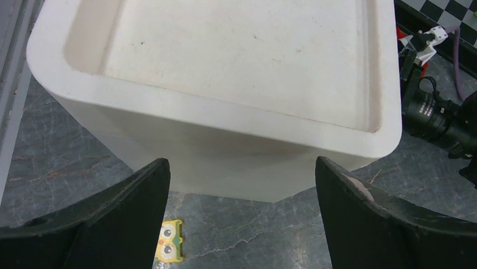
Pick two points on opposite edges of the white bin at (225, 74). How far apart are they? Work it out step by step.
Physical span ≈ 19.1 cm
Edge pixels: (39, 82), (398, 82)
Span in the image = 398 − 39 = 359 px
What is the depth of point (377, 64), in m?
0.184
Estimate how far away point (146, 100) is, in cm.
13.3
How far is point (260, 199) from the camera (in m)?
0.370
